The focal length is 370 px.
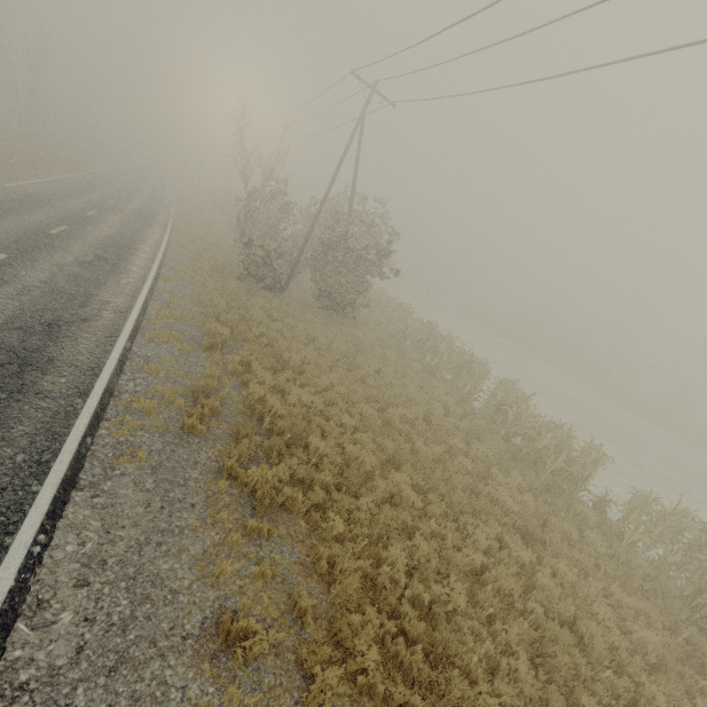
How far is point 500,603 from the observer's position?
6510mm

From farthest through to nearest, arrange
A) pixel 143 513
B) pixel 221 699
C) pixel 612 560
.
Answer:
pixel 612 560
pixel 143 513
pixel 221 699

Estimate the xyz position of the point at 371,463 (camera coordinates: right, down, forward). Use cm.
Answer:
(44, 266, 884)

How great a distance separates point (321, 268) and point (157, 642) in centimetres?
1682

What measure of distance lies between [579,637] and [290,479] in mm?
6166

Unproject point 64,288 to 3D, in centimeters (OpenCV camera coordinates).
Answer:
(-826, -186, 1050)

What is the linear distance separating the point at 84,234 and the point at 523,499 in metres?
19.5

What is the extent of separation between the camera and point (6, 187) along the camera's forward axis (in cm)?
1800

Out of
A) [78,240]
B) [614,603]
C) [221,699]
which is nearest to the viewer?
[221,699]

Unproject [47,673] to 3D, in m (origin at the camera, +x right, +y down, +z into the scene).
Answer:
(-2.95, 3.08, 3.52)

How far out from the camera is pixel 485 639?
6.03 m

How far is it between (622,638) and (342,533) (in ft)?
18.3

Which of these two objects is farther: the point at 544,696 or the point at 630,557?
the point at 630,557

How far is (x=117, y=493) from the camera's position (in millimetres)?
5576

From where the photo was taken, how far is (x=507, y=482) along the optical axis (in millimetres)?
11123

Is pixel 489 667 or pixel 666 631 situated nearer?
pixel 489 667

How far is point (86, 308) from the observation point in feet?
32.7

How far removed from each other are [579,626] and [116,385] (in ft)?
33.8

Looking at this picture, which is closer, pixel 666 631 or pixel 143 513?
pixel 143 513

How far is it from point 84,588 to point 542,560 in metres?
8.85
